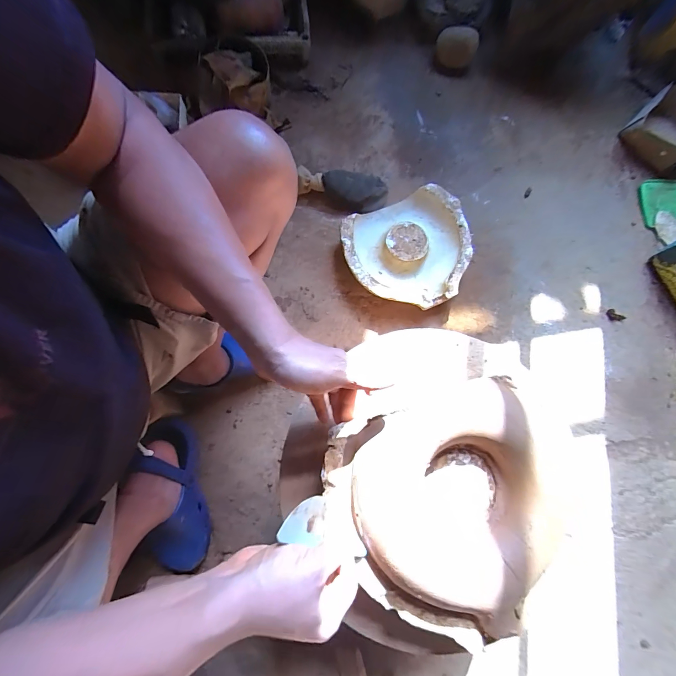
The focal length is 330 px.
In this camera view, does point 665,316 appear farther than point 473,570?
Yes

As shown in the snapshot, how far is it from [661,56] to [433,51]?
0.605m

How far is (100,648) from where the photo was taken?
241mm

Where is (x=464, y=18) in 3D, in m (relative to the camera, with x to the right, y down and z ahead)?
(0.330, -0.835, 0.870)

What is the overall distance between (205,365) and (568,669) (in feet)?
3.032

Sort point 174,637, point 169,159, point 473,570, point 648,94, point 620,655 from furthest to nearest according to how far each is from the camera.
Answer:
point 648,94 > point 620,655 > point 473,570 > point 169,159 > point 174,637

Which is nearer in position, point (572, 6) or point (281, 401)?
point (281, 401)

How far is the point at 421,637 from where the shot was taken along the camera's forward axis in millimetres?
405

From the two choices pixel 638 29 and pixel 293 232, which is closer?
pixel 293 232

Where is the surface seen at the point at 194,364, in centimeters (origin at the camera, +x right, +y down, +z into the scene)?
(-26.7, 5.0, 62.1)

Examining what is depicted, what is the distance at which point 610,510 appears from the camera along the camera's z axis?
2.342 ft

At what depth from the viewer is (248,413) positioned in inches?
28.20

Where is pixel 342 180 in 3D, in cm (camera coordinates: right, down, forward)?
(1.0, -37.8, 79.8)

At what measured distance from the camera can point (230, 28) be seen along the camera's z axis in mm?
796

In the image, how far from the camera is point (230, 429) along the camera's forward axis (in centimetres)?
71.0

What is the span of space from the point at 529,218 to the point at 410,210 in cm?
31.1

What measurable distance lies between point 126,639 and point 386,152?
38.23 inches

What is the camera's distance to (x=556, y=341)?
0.784 meters

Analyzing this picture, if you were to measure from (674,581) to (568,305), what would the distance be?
61.2 cm

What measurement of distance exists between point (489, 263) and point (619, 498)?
1.934ft

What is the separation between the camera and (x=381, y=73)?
3.142ft

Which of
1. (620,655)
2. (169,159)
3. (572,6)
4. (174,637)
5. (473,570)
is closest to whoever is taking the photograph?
(174,637)

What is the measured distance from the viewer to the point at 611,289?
32.05 inches
